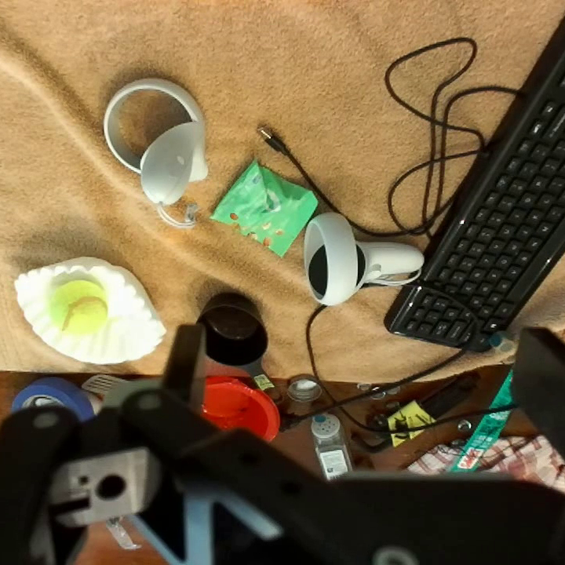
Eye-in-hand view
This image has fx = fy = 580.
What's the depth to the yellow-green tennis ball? about 24.4 inches
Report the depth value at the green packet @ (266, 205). about 22.7 inches
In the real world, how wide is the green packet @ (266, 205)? about 3.3 inches
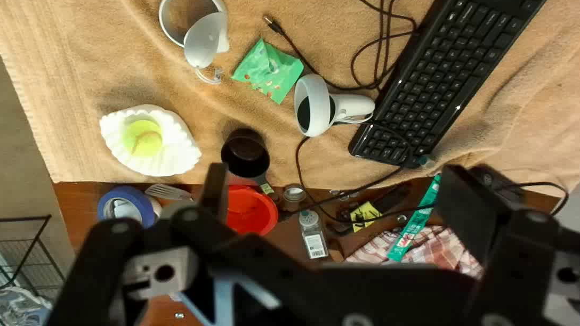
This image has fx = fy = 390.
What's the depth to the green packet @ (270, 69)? about 22.8 inches
